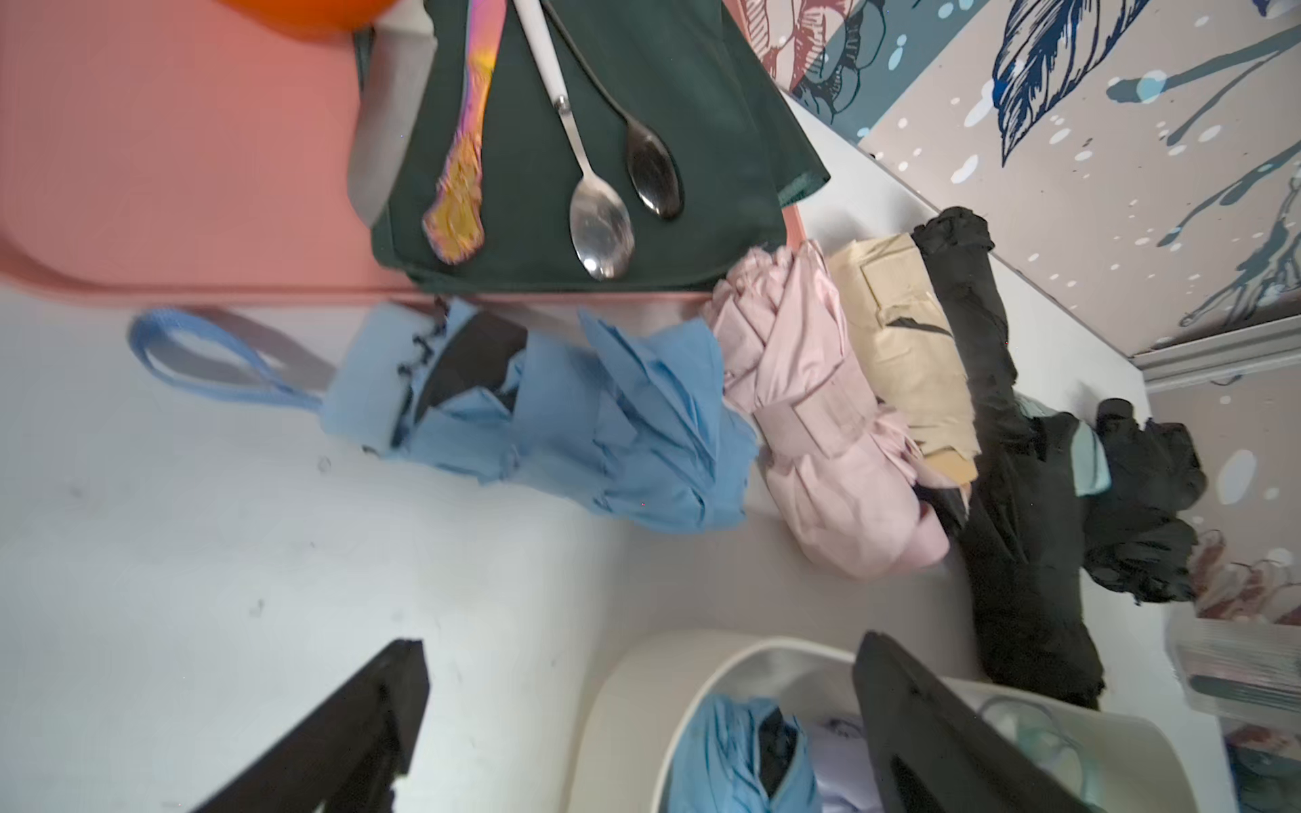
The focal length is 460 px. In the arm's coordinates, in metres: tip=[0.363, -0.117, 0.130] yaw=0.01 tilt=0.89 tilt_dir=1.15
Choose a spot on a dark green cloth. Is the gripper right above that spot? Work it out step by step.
Dark green cloth: at (671, 55)
Going straight down, the gripper lands at: (518, 607)
Offset right in the image ≈ 0.066 m
Offset up in the image ≈ 0.304 m
Image right, in the arm's axes = (cos(yaw), sin(yaw)) = (cos(0.01), sin(0.01)) = (1.000, 0.010)
Image up, in the arm's axes = (-sin(yaw), cos(yaw)) = (-0.010, 1.000)
Move = offset right · image right + offset up · image up = 0.066 · (1.000, 0.010) + 0.304 · (-0.010, 1.000) = (0.063, 0.305) m
Goal = tip + move = (0.363, -0.117) + (0.063, 0.305) = (0.426, 0.188) m
Length of the move = √(0.063² + 0.305²) = 0.311 m
Lined up (within 0.02 m)? 0.311 ≥ 0.02, so no
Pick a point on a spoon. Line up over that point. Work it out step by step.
Spoon: at (598, 213)
Going straight down, the gripper lands at: (518, 607)
Offset right in the image ≈ 0.024 m
Offset up in the image ≈ 0.184 m
Image right, in the arm's axes = (cos(yaw), sin(yaw)) = (cos(0.01), sin(0.01)) = (1.000, 0.010)
Image up, in the arm's axes = (-sin(yaw), cos(yaw)) = (-0.010, 1.000)
Move = offset right · image right + offset up · image up = 0.024 · (1.000, 0.010) + 0.184 · (-0.010, 1.000) = (0.022, 0.184) m
Goal = tip + move = (0.363, -0.117) + (0.022, 0.184) = (0.385, 0.067) m
Length of the move = √(0.022² + 0.184²) = 0.185 m
Already lined up (within 0.02 m)? 0.185 ≥ 0.02, so no
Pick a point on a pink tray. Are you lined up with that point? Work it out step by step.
Pink tray: at (178, 120)
Going straight down, the gripper lands at: (518, 607)
Offset right in the image ≈ -0.146 m
Offset up in the image ≈ 0.170 m
Image right, in the arm's axes = (cos(yaw), sin(yaw)) = (cos(0.01), sin(0.01)) = (1.000, 0.010)
Image up, in the arm's axes = (-sin(yaw), cos(yaw)) = (-0.010, 1.000)
Move = offset right · image right + offset up · image up = -0.146 · (1.000, 0.010) + 0.170 · (-0.010, 1.000) = (-0.148, 0.169) m
Goal = tip + move = (0.363, -0.117) + (-0.148, 0.169) = (0.215, 0.052) m
Length of the move = √((-0.148)² + 0.169²) = 0.225 m
Lined up (within 0.02 m)? 0.225 ≥ 0.02, so no
